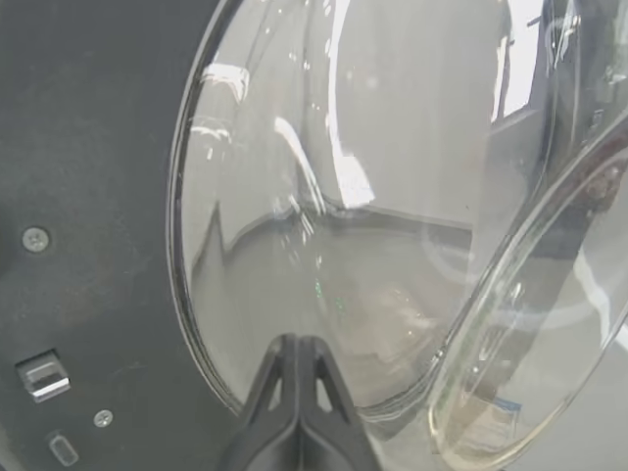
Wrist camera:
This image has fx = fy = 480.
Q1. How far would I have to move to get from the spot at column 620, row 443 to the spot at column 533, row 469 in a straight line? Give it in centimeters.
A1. The actual distance between the spot at column 620, row 443 and the spot at column 533, row 469 is close to 11 cm.

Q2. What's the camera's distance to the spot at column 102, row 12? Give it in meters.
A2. The depth of the spot at column 102, row 12 is 0.11 m.

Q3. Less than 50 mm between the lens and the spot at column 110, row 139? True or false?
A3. False.

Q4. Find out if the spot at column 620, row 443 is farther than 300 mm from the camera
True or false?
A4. True.

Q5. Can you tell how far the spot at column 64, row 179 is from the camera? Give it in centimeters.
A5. The camera is separated from the spot at column 64, row 179 by 11 cm.

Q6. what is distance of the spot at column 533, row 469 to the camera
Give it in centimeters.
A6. Looking through the camera, the spot at column 533, row 469 is about 54 cm away.

